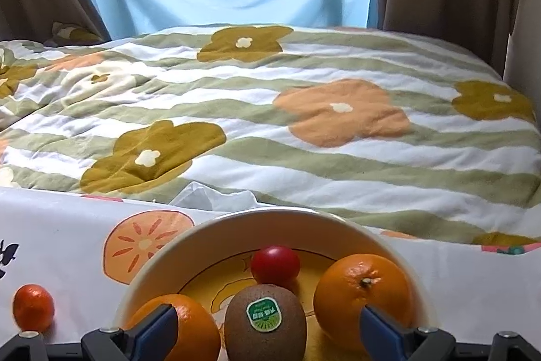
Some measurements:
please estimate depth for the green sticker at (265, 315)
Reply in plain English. The depth of the green sticker at (265, 315) is 21cm.
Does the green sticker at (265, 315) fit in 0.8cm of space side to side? No
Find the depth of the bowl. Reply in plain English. From the viewpoint of this photo, the bowl is 27cm away.
